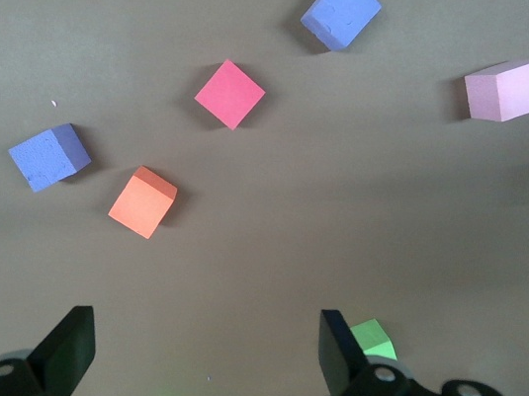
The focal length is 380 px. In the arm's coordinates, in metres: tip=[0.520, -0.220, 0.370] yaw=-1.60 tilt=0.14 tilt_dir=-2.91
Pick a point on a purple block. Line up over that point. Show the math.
Purple block: at (345, 6)
Where the gripper would land: (213, 168)
Gap right in the image ≈ 0.154 m
Gap up in the image ≈ 0.194 m
Image right, in the arm's axes = (cos(yaw), sin(yaw)) = (cos(-1.60), sin(-1.60)) = (-0.029, -1.000)
Image up, in the arm's axes = (-sin(yaw), cos(yaw)) = (1.000, -0.029)
Move = gap right × image right + gap up × image up = 0.154 × (-0.029, -1.000) + 0.194 × (1.000, -0.029) = (0.190, -0.160) m
Target = tip + move = (0.520, -0.220) + (0.190, -0.160) = (0.710, -0.380) m
Distance to move = √(0.190² + (-0.160)²) = 0.248 m
Lined up already (within 0.02 m)? 0.248 ≥ 0.02, so no
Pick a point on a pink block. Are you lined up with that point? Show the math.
Pink block: at (229, 95)
Where the gripper would land: (213, 168)
Gap right in the image ≈ 0.022 m
Gap up in the image ≈ 0.098 m
Image right, in the arm's axes = (cos(yaw), sin(yaw)) = (cos(-1.60), sin(-1.60)) = (-0.029, -1.000)
Image up, in the arm's axes = (-sin(yaw), cos(yaw)) = (1.000, -0.029)
Move = gap right × image right + gap up × image up = 0.022 × (-0.029, -1.000) + 0.098 × (1.000, -0.029) = (0.097, -0.025) m
Target = tip + move = (0.520, -0.220) + (0.097, -0.025) = (0.617, -0.245) m
Distance to move = √(0.097² + (-0.025)²) = 0.100 m
Lined up (within 0.02 m)? 0.100 ≥ 0.02, so no
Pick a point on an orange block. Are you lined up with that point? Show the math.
Orange block: at (145, 199)
Where the gripper would land: (213, 168)
Gap right in the image ≈ -0.085 m
Gap up in the image ≈ -0.027 m
Image right, in the arm's axes = (cos(yaw), sin(yaw)) = (cos(-1.60), sin(-1.60)) = (-0.029, -1.000)
Image up, in the arm's axes = (-sin(yaw), cos(yaw)) = (1.000, -0.029)
Move = gap right × image right + gap up × image up = -0.085 × (-0.029, -1.000) + (-0.027) × (1.000, -0.029) = (-0.025, 0.086) m
Target = tip + move = (0.520, -0.220) + (-0.025, 0.086) = (0.495, -0.134) m
Distance to move = √((-0.025)² + 0.086²) = 0.090 m
Lined up (within 0.02 m)? 0.090 ≥ 0.02, so no
